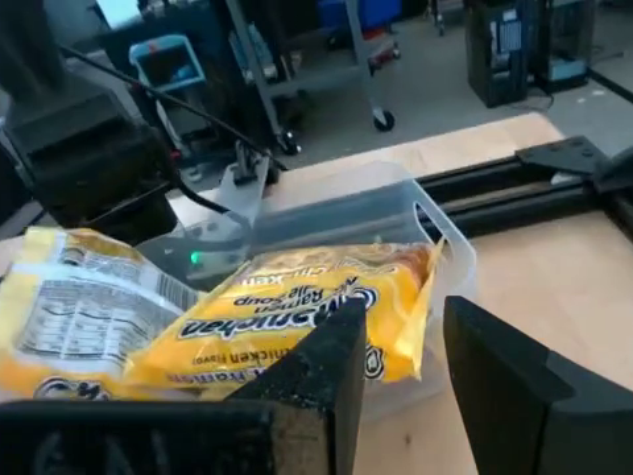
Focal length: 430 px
Image-frame vertical shift to point the jaws at the yellow Maruchan packet at [247, 323]: Down.
gripper approach distance the yellow Maruchan packet at [247, 323]: 62 millimetres.
the yellow Maruchan packet at [247, 323] offset left or right of the fingertips: 59 millimetres to the left.
jaw tip to the ramen packet at [86, 302] distance: 166 millimetres.
